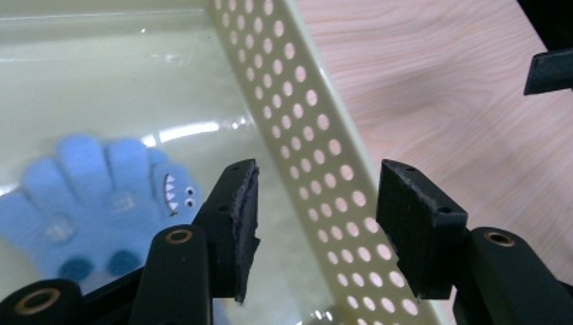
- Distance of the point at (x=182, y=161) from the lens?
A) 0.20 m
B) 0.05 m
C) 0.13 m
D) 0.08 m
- A) 0.20 m
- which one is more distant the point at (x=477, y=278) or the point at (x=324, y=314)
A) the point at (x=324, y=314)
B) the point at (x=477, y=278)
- A) the point at (x=324, y=314)
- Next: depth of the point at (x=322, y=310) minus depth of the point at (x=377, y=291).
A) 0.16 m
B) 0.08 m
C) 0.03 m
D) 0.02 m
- C) 0.03 m
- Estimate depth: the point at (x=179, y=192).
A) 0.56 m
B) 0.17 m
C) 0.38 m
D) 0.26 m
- B) 0.17 m
